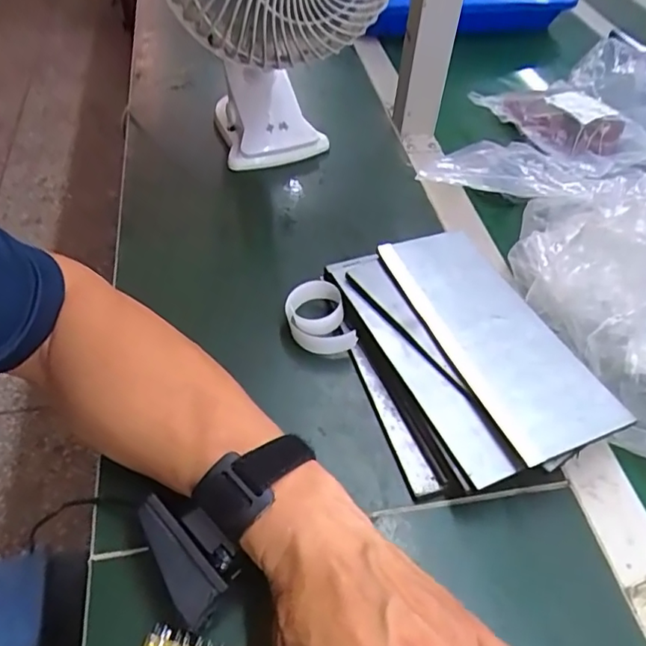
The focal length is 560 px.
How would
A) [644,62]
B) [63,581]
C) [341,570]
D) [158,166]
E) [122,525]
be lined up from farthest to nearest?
[644,62]
[158,166]
[63,581]
[122,525]
[341,570]

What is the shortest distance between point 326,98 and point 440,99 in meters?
0.142

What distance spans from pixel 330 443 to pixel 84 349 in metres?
0.168

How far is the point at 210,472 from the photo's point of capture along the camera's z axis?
292mm

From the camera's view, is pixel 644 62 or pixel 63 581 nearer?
pixel 63 581

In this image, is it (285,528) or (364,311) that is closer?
(285,528)

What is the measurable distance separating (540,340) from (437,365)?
7.6 centimetres

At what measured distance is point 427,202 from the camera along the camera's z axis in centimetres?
57.1

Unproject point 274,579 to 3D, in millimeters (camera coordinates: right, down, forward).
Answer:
(-24, 125, 274)

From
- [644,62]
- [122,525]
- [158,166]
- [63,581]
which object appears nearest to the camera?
[122,525]

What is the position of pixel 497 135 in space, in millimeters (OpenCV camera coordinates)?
(206, -221, 665)

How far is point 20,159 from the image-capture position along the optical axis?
5.508ft

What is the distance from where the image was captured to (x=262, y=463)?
29.2 centimetres

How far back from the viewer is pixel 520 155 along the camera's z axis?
0.531 m

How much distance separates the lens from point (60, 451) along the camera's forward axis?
1.140m

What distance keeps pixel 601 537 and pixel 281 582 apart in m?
0.206

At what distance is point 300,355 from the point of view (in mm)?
432

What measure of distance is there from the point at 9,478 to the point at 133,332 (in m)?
0.954

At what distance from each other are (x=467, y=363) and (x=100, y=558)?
257 mm

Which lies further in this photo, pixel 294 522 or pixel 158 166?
pixel 158 166

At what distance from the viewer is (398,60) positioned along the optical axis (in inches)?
26.67

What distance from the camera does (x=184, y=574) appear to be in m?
0.291

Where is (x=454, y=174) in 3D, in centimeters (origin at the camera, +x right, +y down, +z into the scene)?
(11.3, -12.8, 48.4)
